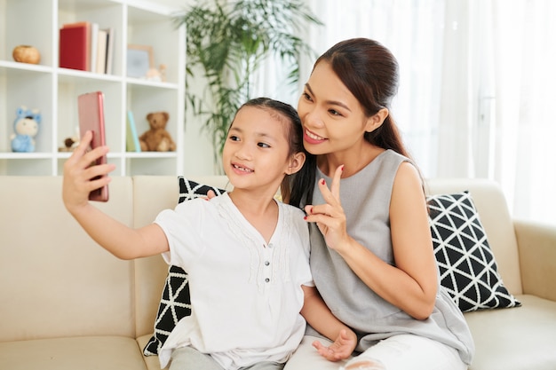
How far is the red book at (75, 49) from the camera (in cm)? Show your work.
Opposite edges: (77, 22), (76, 69)
Real size ≈ 25.5 cm
Apparent size = sqrt((77 - 76)^2 + (69 - 22)^2) = 47 px
Focal length ≈ 570 px
Depth = focal length * real size / apparent size = 570 * 25.5 / 47 = 309.3 cm
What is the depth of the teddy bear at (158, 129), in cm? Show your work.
Opposite edges: (157, 111), (157, 151)
Real size ≈ 24.4 cm
Apparent size = 151 - 111 = 40 px
Depth = focal length * real size / apparent size = 570 * 24.4 / 40 = 347.7 cm
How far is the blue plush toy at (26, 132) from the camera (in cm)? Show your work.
Opposite edges: (25, 107), (15, 152)
Real size ≈ 23.3 cm
Apparent size = sqrt((25 - 15)^2 + (152 - 107)^2) = 46 px
Depth = focal length * real size / apparent size = 570 * 23.3 / 46 = 288.7 cm
